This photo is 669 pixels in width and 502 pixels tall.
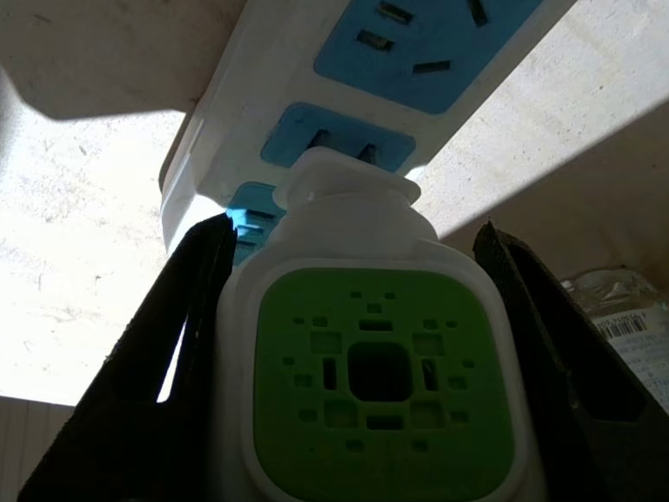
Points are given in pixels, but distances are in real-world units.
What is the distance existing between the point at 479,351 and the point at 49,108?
0.122m

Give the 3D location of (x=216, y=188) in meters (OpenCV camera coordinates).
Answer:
(-0.030, -0.016, 0.137)

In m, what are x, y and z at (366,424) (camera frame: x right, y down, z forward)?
(0.004, 0.024, 0.077)

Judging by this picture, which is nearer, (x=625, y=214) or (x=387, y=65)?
(x=387, y=65)

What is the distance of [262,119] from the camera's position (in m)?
0.124

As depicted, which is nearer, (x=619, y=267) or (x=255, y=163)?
(x=255, y=163)

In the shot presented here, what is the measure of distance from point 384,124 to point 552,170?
96mm

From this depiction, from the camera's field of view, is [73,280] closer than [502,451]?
No

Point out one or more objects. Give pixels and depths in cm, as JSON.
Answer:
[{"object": "white power strip", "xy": [304, 49], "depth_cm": 11.5}]

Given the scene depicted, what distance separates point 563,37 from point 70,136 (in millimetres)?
136

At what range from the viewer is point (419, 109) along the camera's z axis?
131 mm

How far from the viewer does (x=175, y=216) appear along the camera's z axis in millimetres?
152

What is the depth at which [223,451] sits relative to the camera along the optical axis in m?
0.078

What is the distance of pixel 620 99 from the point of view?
17.7 cm

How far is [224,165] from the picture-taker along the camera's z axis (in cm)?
13.3

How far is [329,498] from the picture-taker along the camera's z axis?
2.78 inches

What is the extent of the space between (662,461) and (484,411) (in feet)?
0.074

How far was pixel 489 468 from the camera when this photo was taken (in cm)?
7.6
